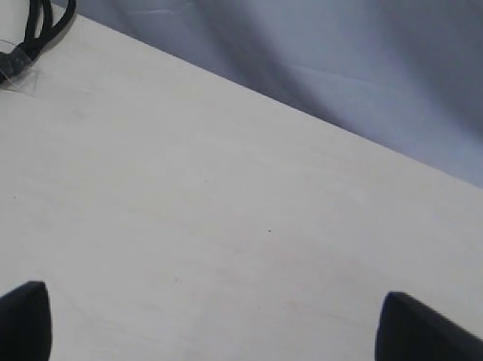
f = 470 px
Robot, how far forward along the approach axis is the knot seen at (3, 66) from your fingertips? About 31.8 centimetres, forward only.
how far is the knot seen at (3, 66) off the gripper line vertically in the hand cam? 4.1 centimetres up in the tool frame.
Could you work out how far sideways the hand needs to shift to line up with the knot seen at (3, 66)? Close to 16.7 centimetres to the left.
